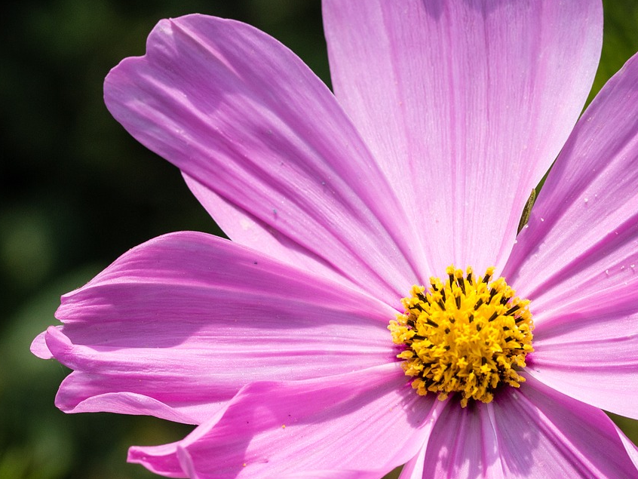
The width of the yellow disc floret is 1.3 cm.
The real-world distance between the yellow disc floret near 463,336 and the pink petal near 459,54 is approximately 2.6 cm.
